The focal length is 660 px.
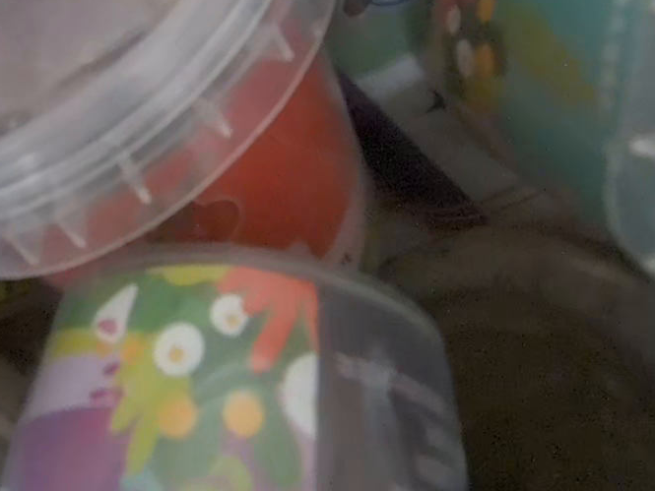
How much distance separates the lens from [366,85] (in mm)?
128

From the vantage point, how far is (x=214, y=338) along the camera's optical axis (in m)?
0.07

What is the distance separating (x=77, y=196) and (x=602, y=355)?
67mm

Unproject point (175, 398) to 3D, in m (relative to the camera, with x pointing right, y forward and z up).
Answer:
(-0.016, 0.067, -0.014)

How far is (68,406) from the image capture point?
6.9cm

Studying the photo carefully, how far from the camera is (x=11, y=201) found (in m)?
0.07

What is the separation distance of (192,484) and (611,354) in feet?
0.18

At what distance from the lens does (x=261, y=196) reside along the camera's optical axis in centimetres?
9.2

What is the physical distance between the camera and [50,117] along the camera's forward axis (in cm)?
6.8

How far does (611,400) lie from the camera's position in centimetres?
9.3

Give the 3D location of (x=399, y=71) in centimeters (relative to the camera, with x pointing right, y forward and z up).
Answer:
(1.2, 12.5, 3.0)

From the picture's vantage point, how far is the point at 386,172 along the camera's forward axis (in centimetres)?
14.3

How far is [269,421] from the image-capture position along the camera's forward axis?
0.219 feet

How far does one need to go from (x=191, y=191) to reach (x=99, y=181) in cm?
1.1

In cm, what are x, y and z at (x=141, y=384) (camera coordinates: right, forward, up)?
(-2.0, 6.7, -1.3)
